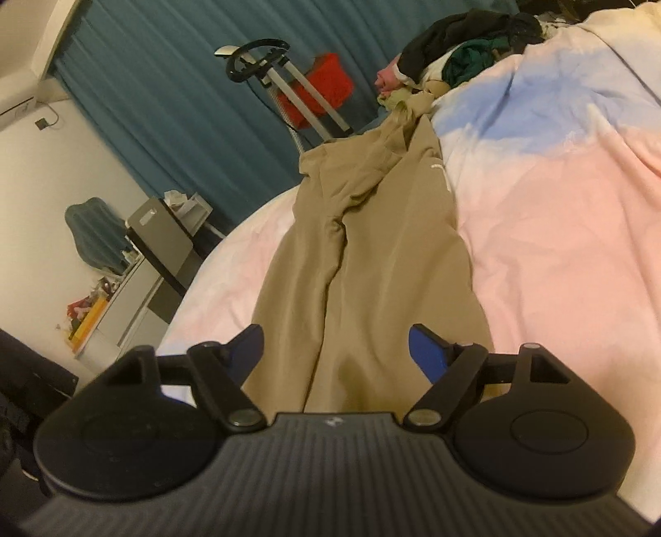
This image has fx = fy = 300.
Let me know whether the pastel duvet located at (569, 215) is farther from the camera than 40 cm. Reply YES or NO.
=> NO
Let me know whether the spot at pixel (372, 76) is farther from the camera than 110 cm. Reply YES or NO.
=> YES
Let me know whether the spot at pixel (489, 438) is farther from the camera than 2 cm. Reply YES or NO.
=> YES
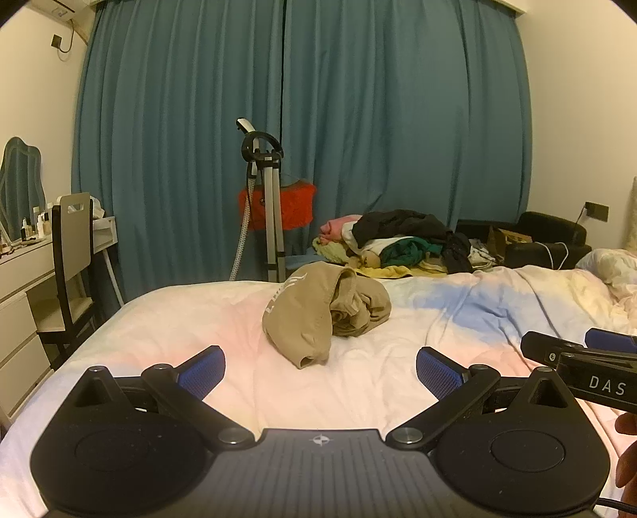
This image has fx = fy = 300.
Let me know whether the garment steamer stand located at (269, 198) is farther from the camera than 79 cm. Reply YES or NO.
=> YES
Let me know whether the crumpled tan garment located at (325, 313) is farther from the camera than 74 cm. Reply YES or NO.
=> NO
Let me know whether the spot at pixel (166, 211) is farther from the camera than 70 cm. Reply YES or NO.
=> YES
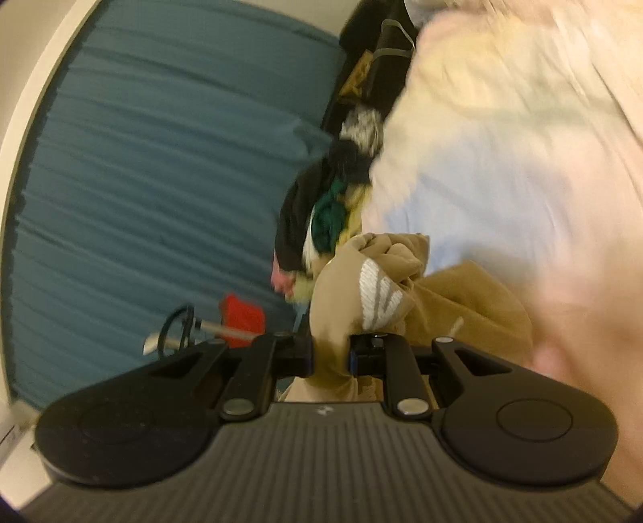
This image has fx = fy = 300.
Let me know whether the metal stand located at (180, 329) is farther from the camera than 65 cm. Reply YES or NO.
=> YES
Let me know whether the spot at pixel (245, 480) is farther from the camera than 1.9 cm. Reply YES or NO.
=> YES
Let me know whether the spot at pixel (315, 72) is farther from the camera than 310 cm. Reply YES or NO.
=> NO
